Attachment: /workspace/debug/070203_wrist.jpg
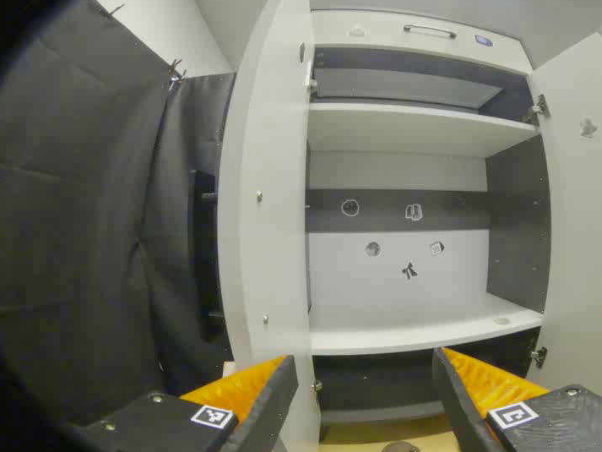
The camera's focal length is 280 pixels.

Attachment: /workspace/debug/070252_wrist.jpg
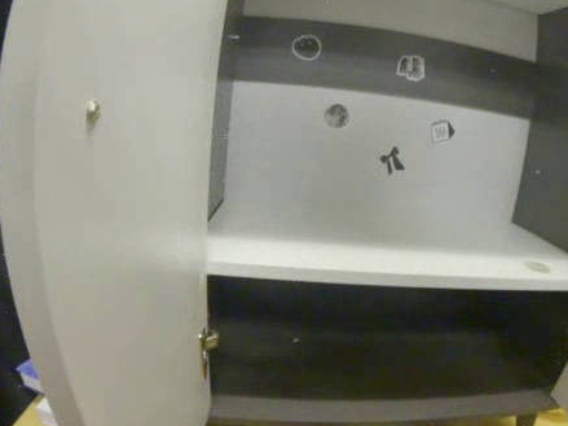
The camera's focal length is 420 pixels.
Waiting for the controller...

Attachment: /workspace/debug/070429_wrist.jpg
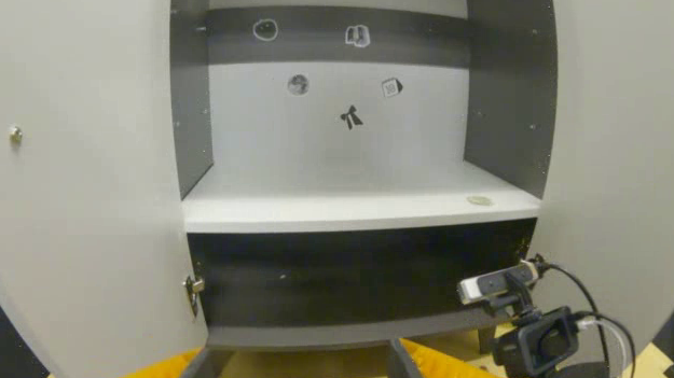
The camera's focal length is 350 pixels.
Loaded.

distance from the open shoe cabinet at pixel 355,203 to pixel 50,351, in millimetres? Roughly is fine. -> 382
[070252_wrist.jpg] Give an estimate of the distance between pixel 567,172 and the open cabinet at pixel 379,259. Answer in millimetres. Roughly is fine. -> 364
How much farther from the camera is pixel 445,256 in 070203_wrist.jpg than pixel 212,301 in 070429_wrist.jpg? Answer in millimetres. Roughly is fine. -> 144
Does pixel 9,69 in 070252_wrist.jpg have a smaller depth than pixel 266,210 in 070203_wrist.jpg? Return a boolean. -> true
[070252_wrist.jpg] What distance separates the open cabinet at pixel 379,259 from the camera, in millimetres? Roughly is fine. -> 426
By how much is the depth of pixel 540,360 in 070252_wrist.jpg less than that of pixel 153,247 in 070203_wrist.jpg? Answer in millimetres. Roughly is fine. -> 526
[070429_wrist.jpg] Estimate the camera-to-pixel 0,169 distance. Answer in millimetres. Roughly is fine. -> 99
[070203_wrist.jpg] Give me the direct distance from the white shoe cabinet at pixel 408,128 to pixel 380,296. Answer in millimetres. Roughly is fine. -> 483
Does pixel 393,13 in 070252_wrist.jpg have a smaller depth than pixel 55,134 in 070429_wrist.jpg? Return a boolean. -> false
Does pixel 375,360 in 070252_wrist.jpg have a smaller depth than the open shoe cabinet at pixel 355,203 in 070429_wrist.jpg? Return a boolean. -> false
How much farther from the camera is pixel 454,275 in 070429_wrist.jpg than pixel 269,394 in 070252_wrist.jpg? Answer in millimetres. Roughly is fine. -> 140
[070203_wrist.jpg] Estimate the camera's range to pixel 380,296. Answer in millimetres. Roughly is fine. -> 669
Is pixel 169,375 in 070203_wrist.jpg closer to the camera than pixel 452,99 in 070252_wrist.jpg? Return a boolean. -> false
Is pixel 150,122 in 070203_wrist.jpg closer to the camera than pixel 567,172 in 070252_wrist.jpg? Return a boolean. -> false
